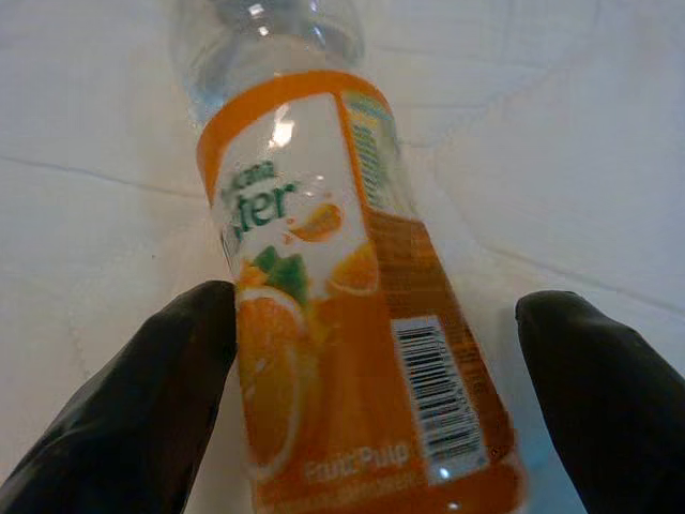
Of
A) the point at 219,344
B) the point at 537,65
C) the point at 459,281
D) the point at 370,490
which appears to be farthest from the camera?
the point at 537,65

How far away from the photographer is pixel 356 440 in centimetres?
6.7

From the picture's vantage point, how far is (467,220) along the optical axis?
0.12m

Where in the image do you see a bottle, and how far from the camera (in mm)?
[343, 312], 75 mm

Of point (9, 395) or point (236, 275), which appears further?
point (9, 395)

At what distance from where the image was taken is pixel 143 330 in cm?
7.6

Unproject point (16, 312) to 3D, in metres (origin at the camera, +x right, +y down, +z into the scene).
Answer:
(-0.088, 0.015, 0.115)

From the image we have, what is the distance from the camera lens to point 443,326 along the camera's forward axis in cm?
8.0

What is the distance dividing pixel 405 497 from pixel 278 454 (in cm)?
2.1

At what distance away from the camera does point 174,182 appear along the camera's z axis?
12.9 centimetres

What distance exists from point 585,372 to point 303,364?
4.7 cm

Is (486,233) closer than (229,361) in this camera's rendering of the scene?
No

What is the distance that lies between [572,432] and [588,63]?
0.391 feet

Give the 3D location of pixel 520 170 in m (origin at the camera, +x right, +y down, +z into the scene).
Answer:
(0.051, -0.025, 0.127)

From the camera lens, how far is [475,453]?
2.74 inches

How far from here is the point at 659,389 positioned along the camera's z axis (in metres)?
0.06

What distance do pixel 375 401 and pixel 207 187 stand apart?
0.06 meters

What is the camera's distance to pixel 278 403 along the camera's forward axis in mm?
72
